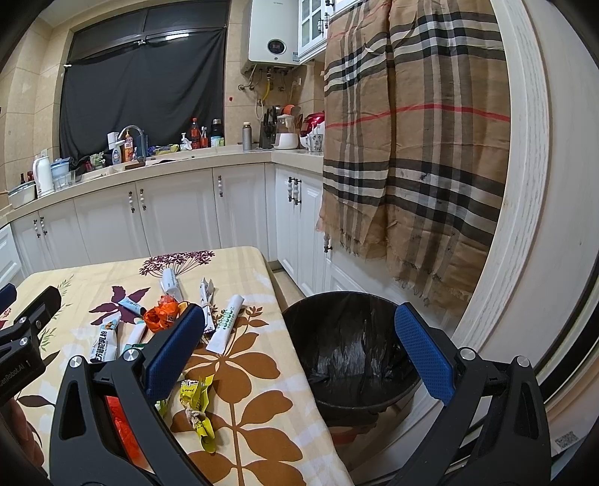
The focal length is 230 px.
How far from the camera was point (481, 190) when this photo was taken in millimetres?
271

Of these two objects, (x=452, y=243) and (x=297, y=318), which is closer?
(x=452, y=243)

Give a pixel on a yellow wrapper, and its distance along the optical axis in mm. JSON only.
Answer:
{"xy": [197, 402], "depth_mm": 171}

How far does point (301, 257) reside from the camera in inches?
44.74

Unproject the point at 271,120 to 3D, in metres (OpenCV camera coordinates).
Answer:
(-0.204, -0.847, 1.450)

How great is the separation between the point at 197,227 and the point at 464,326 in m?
1.285

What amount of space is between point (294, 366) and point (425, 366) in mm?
193

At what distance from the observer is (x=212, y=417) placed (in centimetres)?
16.5

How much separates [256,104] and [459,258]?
1.733m

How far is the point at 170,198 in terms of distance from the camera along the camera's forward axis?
1.079 metres

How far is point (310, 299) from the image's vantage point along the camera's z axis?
46.0 cm

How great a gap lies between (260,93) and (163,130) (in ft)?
2.616

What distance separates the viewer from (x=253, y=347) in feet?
0.843

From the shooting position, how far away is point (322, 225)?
77.0 centimetres

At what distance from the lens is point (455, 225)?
1.107ft

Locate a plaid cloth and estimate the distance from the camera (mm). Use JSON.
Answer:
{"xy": [412, 150], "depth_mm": 380}

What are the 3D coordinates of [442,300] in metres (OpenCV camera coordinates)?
(0.272, 0.113, 0.374)

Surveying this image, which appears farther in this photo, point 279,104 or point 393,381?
point 279,104

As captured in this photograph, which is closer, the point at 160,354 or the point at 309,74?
the point at 160,354

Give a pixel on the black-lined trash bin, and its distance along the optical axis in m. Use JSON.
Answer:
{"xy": [352, 344], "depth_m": 0.453}
